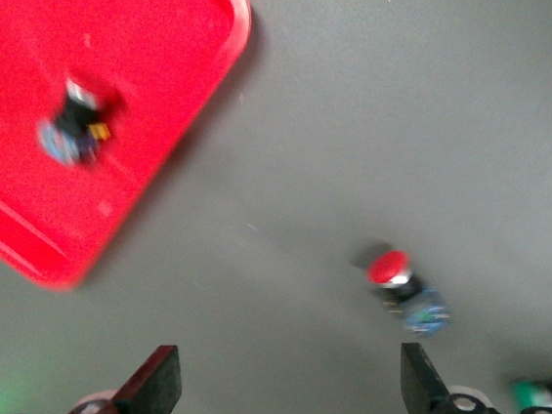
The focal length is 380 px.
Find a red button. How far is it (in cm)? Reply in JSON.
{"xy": [392, 263], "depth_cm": 33.7}
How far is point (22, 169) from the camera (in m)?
0.363
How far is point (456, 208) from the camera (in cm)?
33.9
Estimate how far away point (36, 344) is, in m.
0.424
